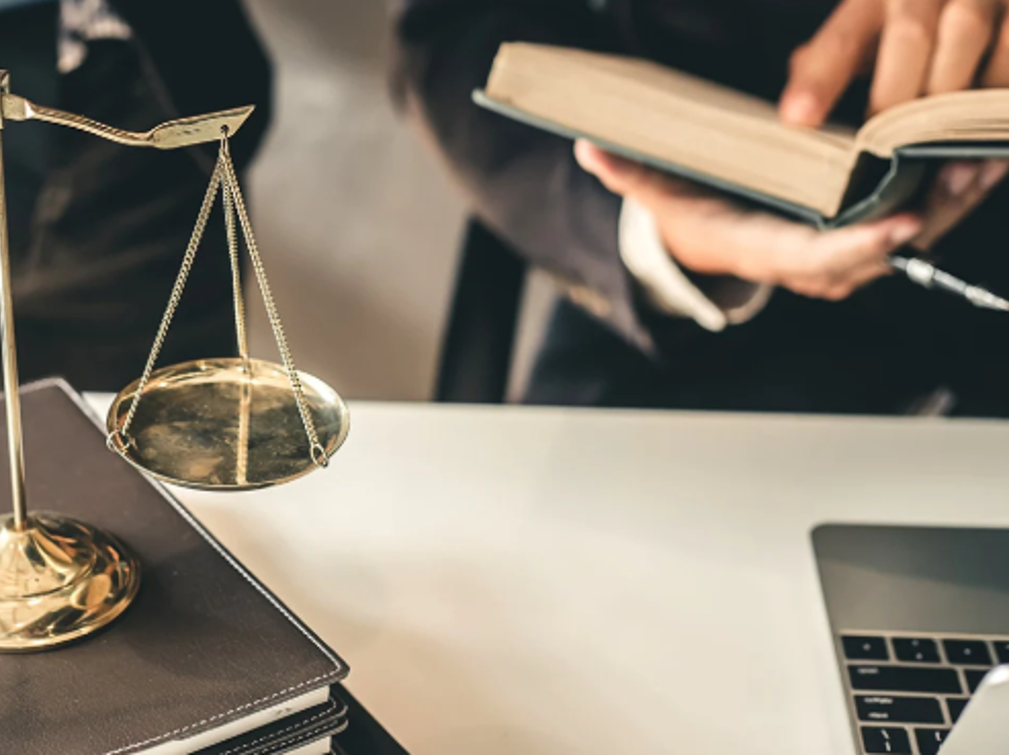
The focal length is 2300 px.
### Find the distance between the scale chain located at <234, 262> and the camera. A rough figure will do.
approximately 78 cm

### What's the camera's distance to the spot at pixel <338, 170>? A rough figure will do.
approximately 106 cm

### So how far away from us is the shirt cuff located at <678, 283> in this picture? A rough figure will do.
approximately 107 cm

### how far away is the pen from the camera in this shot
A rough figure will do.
approximately 101 cm

